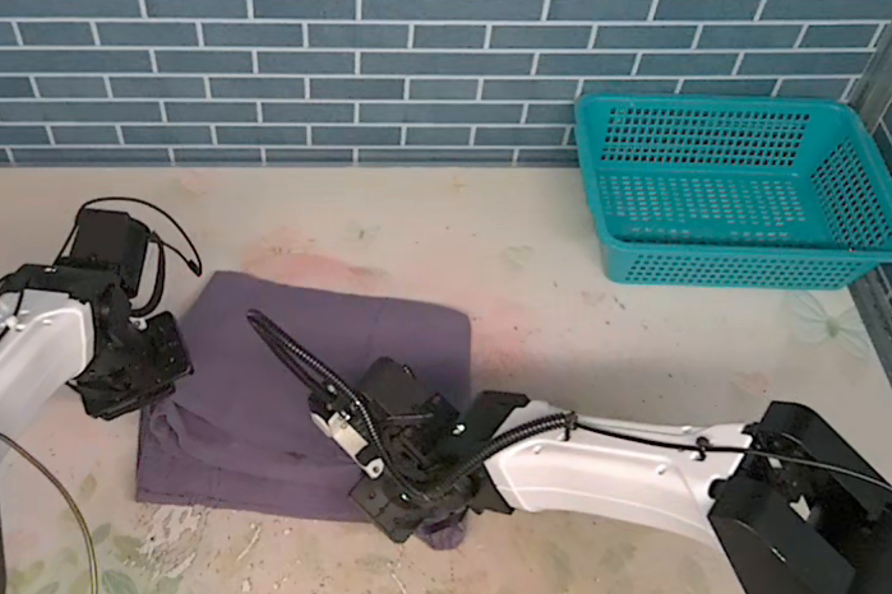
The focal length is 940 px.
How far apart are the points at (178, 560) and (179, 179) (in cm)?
51.1
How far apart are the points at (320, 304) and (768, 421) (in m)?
0.66
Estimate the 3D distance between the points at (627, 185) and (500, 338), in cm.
30.8
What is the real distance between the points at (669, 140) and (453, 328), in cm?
39.7
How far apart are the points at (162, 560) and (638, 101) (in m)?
0.77
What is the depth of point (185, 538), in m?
0.92
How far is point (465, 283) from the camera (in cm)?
112.1
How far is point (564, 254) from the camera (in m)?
1.16
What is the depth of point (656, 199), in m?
1.21
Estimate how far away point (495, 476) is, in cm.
64.8
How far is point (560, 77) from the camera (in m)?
1.17
